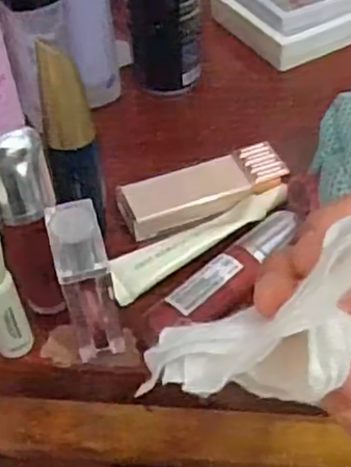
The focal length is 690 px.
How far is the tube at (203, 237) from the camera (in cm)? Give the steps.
Edge pixels: (114, 294), (286, 184)
Actual size ≈ 10.5 cm
Apparent size = √((286 - 114)² + (294 - 184)²) = 204 px
Depth = focal length · actual size / apparent size = 690 · 10.5 / 204 = 35.5 cm
